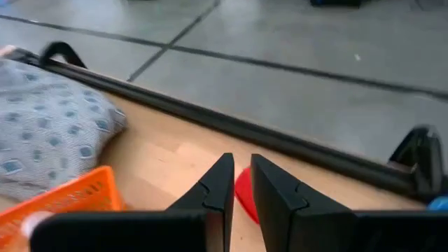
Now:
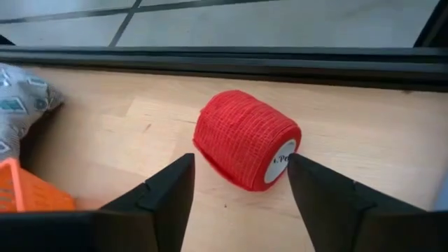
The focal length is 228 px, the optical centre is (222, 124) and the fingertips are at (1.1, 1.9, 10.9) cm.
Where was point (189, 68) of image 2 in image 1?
[228, 130]
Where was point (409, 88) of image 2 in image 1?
[380, 186]
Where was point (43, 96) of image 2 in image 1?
[120, 122]
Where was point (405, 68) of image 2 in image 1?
[378, 173]
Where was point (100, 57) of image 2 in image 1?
[158, 101]
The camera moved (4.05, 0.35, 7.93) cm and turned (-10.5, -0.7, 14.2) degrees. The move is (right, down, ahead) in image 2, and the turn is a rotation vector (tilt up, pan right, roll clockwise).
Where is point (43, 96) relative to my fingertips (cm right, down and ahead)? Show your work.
Match in image 1: (120, 122)
Lens distortion: small
Without the rotation = (120, 122) rotated by (10.5, 0.7, -14.2) degrees = (120, 105)
Parallax in x = 120 − 43 = 77 px
Pixels from centre = 120 − 222 = -102 px
Depth = (focal length × move right − pixels from centre × move ahead) ÷ parallax = (228 × 4.05 − (-102) × 7.93) ÷ 77 = (923.4 − (-808.86)) ÷ 77 = 1732.26 ÷ 77 = 22.5 cm
Right of the camera ≈ -18.0 cm
Down from the camera ≈ -2.9 cm
From the fingertips = (right, down, depth) − fingertips = (-18.0, -2.9, 22.5) − (1.1, 1.9, 10.9) = (-19.1, -4.8, 11.6) cm
Is that point where the fingertips would close? no
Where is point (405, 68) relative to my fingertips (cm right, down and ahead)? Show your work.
Match in image 1: (378, 173)
Lens distortion: small
Without the rotation = (378, 173) rotated by (10.5, 0.7, -14.2) degrees = (383, 91)
Parallax in y = 91 − 68 = 23 px
Pixels from centre = 91 − 124 = -33 px
Depth = (focal length × move down − pixels from centre × move ahead) ÷ parallax = (228 × 0.35 − (-33) × 7.93) ÷ 23 = (79.8 − (-261.69)) ÷ 23 = 341.49 ÷ 23 = 14.8 cm
Right of the camera ≈ 12.1 cm
Down from the camera ≈ -3.7 cm
From the fingertips = (right, down, depth) − fingertips = (12.1, -3.7, 14.8) − (1.1, 1.9, 10.9) = (11.0, -5.6, 3.9) cm
Is that point where the fingertips would close? no
